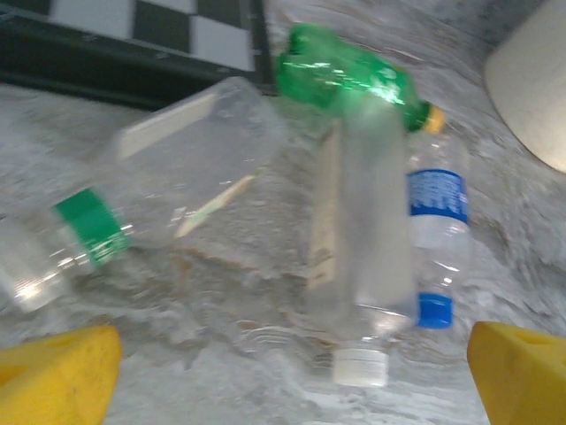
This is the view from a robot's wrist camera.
**Question:** If the green label @ (83, 212) tows the blue label @ (437, 190) behind it, which way is the pair heading in the image, left or right?
**Answer:** left

**Question:** As the camera sees it, on which side, right or left, is the blue label @ (437, 190) free to be touched without a sideways swipe also catching the green bottle @ (319, 65)?
**Answer:** right

**Question:** If the camera had to face away from the green label @ (83, 212), which way would it rotate, right or left?
**Answer:** right

**Question:** A horizontal line sweeps up the photo from the bottom edge. Which of the blue label @ (437, 190) or the green bottle @ (319, 65) does it touch first?
**Answer:** the blue label

**Question:** Suppose a sound pulse were emitted from the camera. Which would it hit later, the green bottle @ (319, 65) or the green label @ (83, 212)?
**Answer:** the green bottle

**Question:** To make 'the green label @ (83, 212) is ___ the camera than the blue label @ (437, 190)' false, which would you put in the blank, closer to or farther from?
**Answer:** farther from

